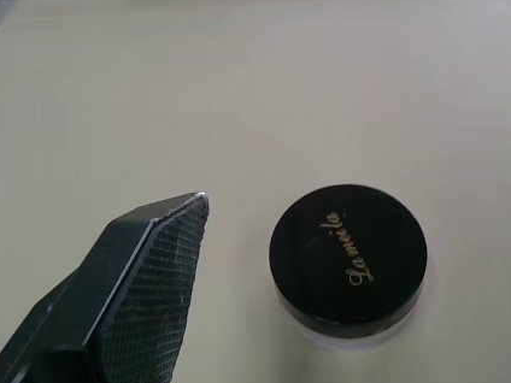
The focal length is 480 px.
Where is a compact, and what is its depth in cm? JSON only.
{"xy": [348, 249], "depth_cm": 15.4}
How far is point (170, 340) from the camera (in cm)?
7.8
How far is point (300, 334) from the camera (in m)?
0.156
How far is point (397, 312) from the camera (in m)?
0.144
